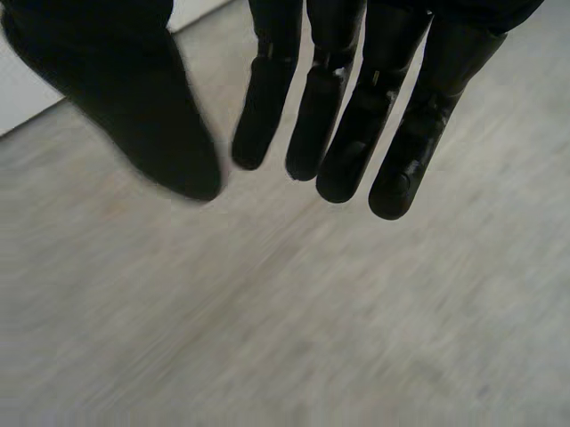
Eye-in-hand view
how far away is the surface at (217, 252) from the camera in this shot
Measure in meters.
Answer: 0.593
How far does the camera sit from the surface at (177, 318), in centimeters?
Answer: 54.3
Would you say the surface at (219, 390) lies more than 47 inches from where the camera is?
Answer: No
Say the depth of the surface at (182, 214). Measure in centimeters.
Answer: 62.9
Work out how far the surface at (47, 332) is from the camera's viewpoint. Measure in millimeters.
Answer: 539
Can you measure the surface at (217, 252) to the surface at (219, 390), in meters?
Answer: 0.211
